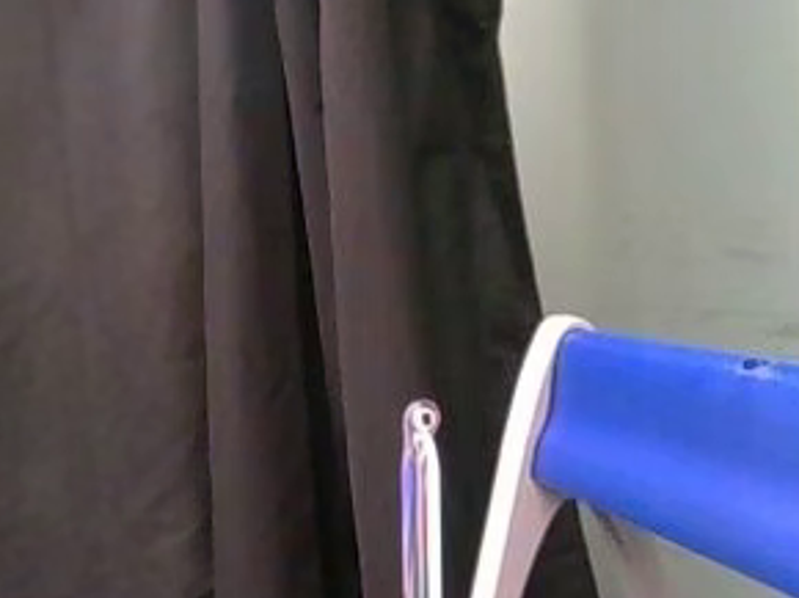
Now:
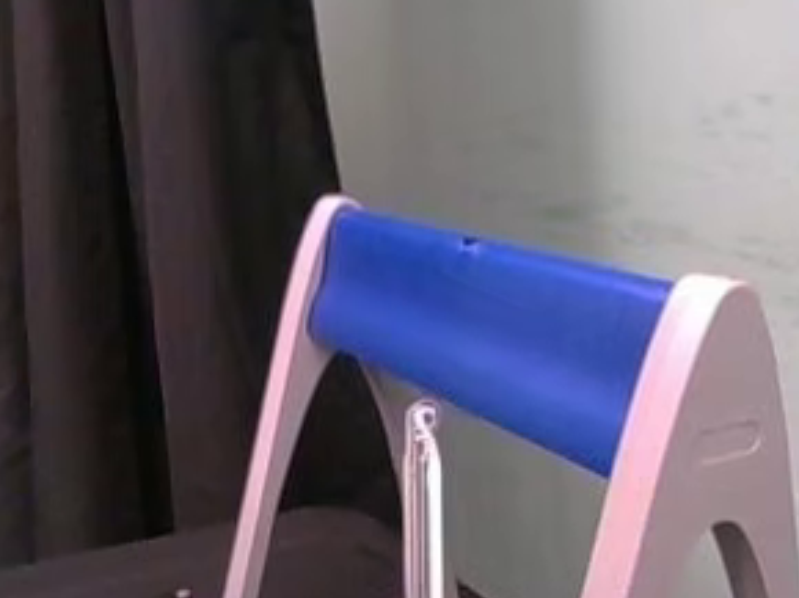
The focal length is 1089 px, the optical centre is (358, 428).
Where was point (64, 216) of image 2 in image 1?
[250, 349]
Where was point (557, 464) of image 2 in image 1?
out of view
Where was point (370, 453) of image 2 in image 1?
out of view
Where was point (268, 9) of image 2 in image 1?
[461, 127]
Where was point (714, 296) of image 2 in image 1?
out of view
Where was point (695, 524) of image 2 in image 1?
out of view
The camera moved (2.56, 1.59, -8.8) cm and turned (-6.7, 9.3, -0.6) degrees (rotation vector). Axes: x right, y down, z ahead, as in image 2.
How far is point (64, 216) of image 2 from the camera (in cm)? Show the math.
Match in image 1: (250, 349)
Lens distortion: small
Corrected for the turn = (250, 349) rotated by (6.7, -9.3, 0.6) degrees = (65, 212)
Disparity in y = 212 - 216 = -4 px, too small to triangulate
Depth by eye ≈ 103.4 cm
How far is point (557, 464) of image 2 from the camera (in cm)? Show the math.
Match in image 1: out of view, so can't triangulate
Depth by eye ≈ 111.1 cm
